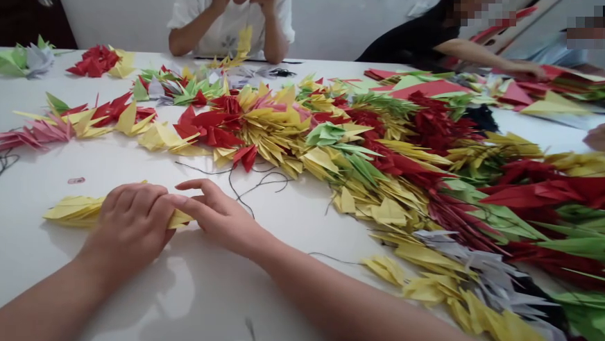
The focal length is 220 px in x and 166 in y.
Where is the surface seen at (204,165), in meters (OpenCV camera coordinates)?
(-0.152, -0.013, 0.333)

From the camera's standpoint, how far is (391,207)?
14.30 inches

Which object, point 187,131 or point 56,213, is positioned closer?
point 56,213

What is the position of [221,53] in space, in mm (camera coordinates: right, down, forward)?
(-322, -651, 887)

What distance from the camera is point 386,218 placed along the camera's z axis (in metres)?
0.35

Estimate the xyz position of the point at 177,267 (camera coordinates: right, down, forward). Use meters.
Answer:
(-0.125, 0.138, 0.200)

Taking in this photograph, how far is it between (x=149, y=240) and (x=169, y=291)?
0.08 metres

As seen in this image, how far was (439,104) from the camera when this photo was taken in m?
0.56

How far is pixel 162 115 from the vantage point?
1.310 feet

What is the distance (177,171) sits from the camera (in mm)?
300

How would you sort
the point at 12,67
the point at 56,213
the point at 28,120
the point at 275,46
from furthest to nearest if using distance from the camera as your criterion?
the point at 275,46
the point at 12,67
the point at 28,120
the point at 56,213

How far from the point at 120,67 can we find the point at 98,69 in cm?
6.7

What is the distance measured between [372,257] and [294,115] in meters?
0.30

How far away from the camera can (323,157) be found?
0.39m

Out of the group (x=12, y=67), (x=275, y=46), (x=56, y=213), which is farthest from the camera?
(x=275, y=46)

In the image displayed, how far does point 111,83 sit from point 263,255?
0.72 metres

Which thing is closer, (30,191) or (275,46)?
(30,191)

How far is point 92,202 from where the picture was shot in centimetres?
17.6

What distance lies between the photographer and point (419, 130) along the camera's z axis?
1.845ft

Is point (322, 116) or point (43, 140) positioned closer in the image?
point (43, 140)

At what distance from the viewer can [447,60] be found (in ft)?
5.01

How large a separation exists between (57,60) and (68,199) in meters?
0.77

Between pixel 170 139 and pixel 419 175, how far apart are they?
0.39m
